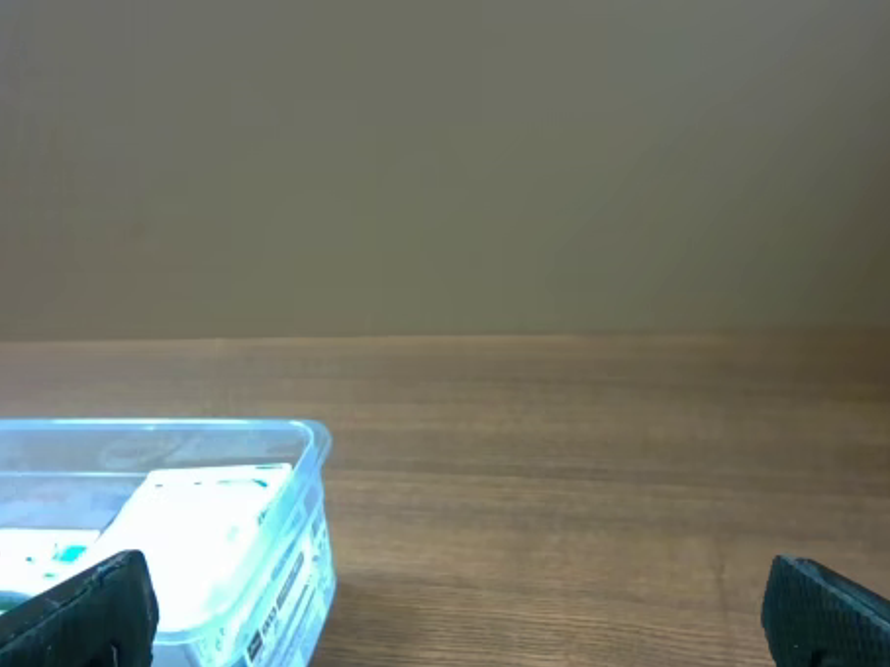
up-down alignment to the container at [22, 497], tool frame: down 16.1 cm
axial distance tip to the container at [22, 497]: 22.8 cm
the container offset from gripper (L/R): left 26.9 cm
